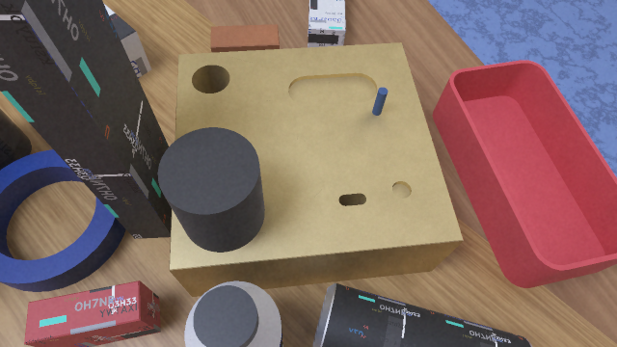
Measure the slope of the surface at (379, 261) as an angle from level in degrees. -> 90
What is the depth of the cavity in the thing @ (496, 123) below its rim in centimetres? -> 4.5
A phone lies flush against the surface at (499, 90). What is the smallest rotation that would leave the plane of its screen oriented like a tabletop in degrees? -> 90
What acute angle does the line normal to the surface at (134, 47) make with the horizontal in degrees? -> 0
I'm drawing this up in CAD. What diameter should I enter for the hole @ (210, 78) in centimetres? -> 2.9
